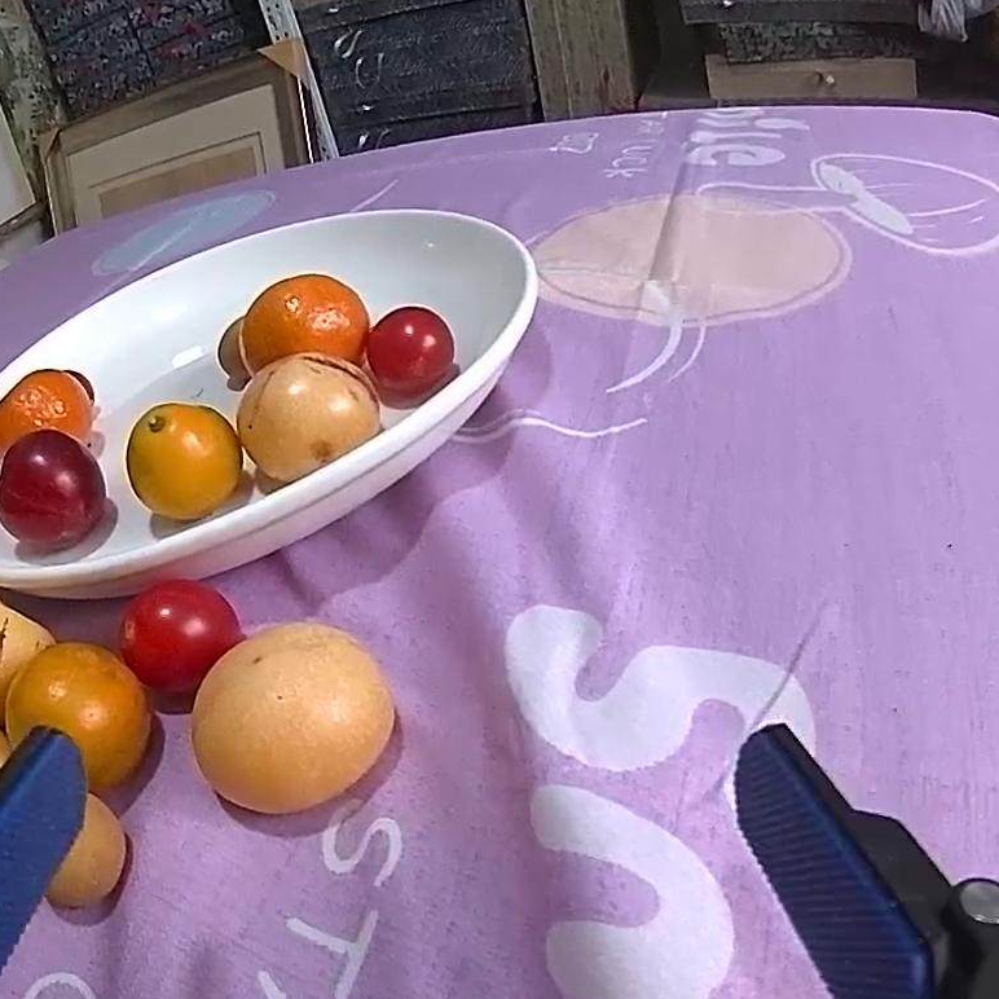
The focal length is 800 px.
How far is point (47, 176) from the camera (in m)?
1.48
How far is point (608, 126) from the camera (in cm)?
55.5
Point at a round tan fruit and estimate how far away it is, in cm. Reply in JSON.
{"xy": [294, 714], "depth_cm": 16.1}
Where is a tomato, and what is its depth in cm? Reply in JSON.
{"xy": [179, 628], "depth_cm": 19.7}
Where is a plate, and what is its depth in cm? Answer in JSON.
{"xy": [144, 340], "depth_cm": 38.3}
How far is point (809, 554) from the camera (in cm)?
19.2
